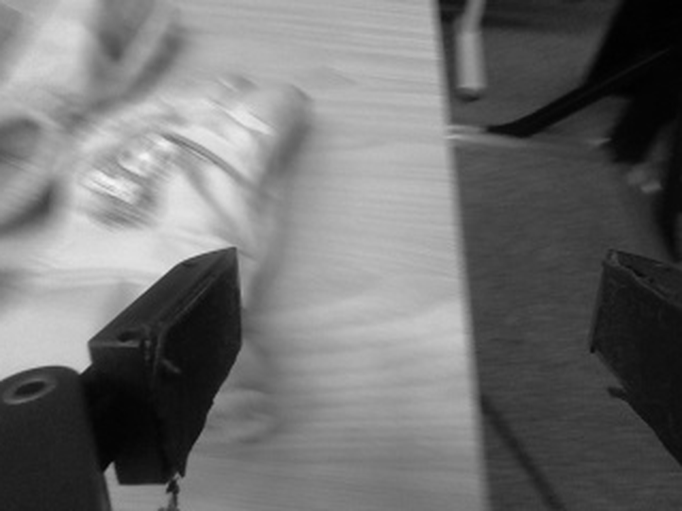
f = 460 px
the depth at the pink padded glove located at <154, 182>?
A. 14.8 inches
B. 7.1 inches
B
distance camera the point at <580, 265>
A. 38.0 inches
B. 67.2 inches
A
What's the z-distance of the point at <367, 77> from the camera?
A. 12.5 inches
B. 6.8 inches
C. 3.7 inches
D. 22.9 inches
A
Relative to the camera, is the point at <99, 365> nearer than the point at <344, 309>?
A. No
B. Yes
B
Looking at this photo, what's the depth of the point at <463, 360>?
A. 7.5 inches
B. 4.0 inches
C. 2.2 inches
A
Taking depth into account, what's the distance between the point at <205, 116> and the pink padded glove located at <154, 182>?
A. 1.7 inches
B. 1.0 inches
A
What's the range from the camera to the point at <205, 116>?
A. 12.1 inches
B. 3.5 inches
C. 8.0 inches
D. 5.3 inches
C
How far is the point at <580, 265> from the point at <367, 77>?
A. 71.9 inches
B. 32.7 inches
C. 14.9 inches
B
